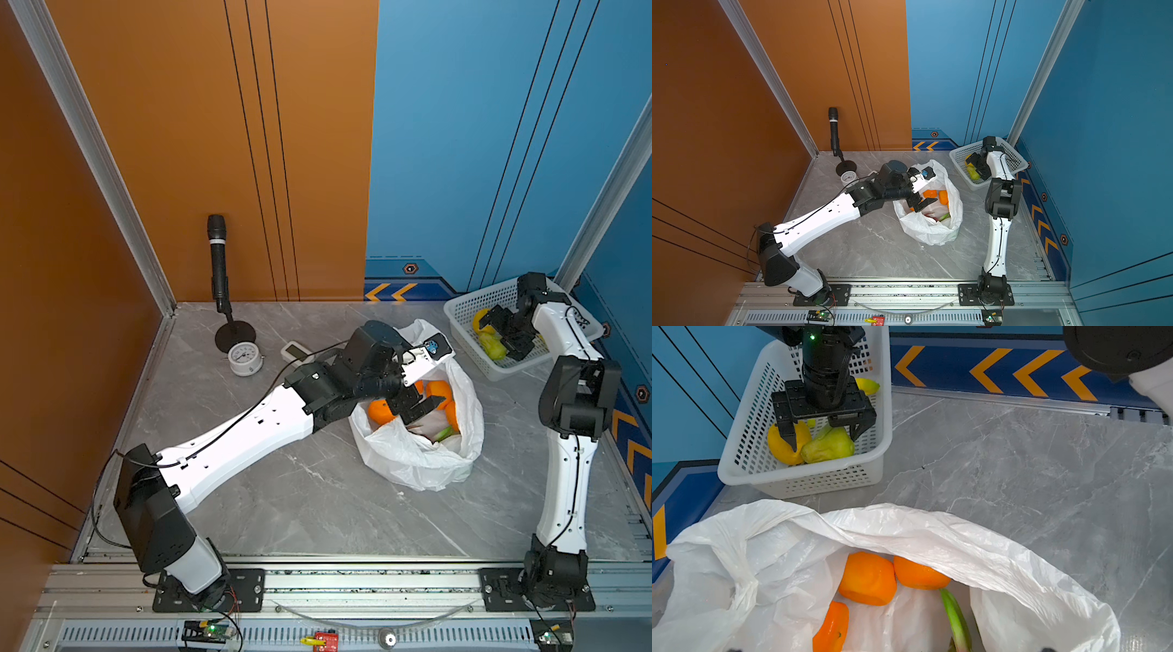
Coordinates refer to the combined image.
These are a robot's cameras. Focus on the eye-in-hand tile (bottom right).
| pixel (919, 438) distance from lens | 53.8 cm |
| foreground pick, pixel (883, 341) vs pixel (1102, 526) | pixel (1102, 526) |
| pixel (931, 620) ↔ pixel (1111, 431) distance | 38.4 cm |
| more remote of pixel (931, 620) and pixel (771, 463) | pixel (771, 463) |
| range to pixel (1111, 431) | 48.4 cm |
